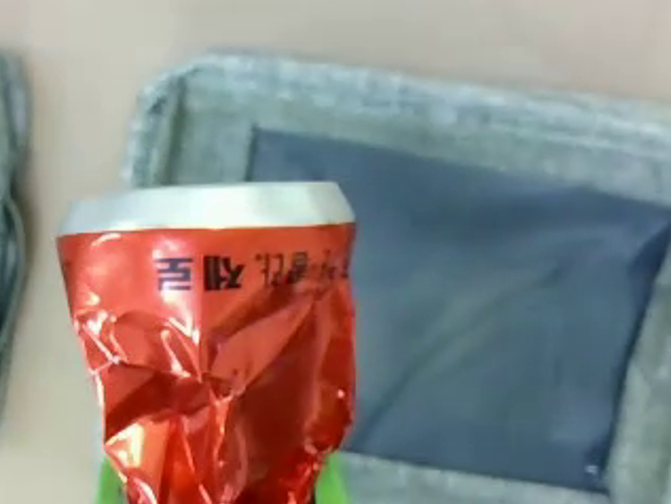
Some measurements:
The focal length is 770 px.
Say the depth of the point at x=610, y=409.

The camera is 37.7 centimeters from the point at x=610, y=409.

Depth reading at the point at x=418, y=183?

Close to 35.4 centimeters.

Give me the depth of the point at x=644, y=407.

36.6 centimeters or so.

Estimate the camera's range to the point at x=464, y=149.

Approximately 34.6 centimeters.

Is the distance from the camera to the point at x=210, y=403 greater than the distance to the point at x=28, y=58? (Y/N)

N

